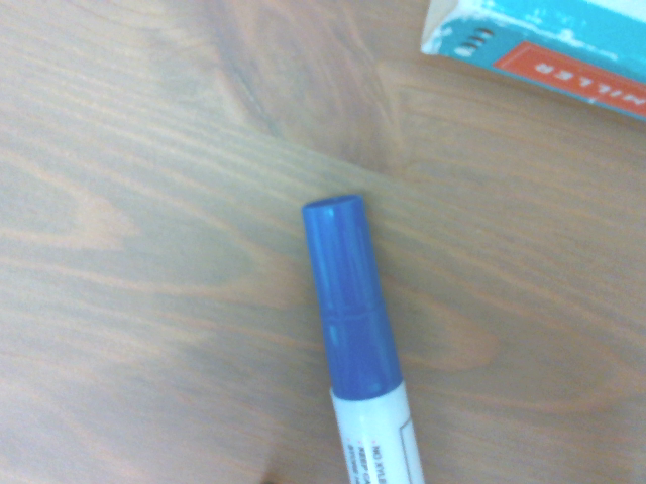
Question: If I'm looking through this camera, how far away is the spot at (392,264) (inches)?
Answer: 5.2 inches

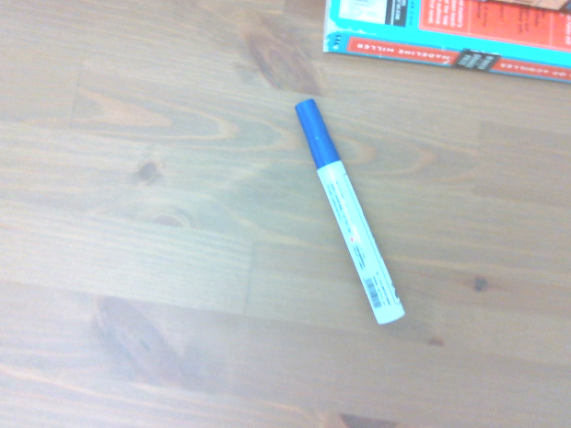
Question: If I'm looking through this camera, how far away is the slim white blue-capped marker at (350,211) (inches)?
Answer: 12.5 inches

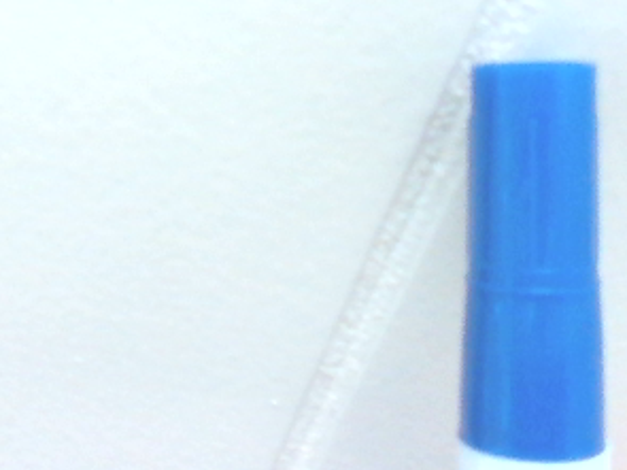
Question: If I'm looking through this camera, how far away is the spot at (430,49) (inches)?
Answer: 6.4 inches

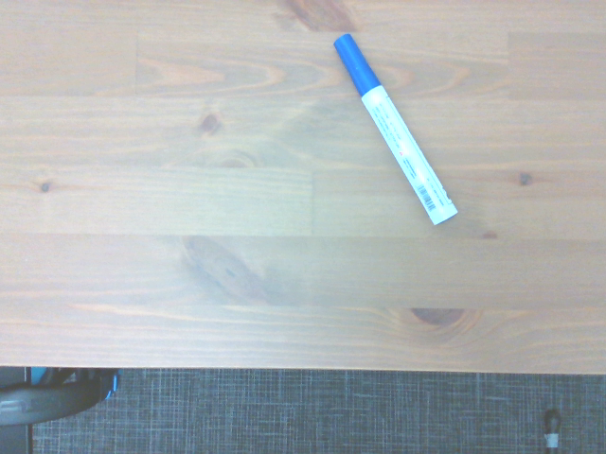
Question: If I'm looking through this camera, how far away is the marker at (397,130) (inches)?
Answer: 14.1 inches

